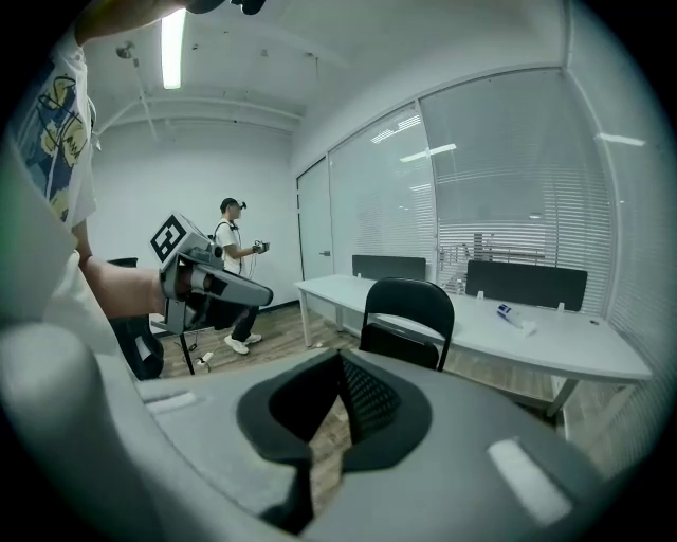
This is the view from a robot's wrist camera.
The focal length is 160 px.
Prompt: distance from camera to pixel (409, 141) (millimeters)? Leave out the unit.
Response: 1038

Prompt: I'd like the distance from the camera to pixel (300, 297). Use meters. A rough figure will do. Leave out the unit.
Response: 1.59

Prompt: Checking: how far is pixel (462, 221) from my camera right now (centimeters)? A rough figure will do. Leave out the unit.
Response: 89

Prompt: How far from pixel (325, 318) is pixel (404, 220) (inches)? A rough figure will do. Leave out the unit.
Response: 71

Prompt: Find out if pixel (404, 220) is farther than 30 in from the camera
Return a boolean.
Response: true

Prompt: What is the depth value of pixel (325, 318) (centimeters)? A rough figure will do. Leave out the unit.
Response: 241

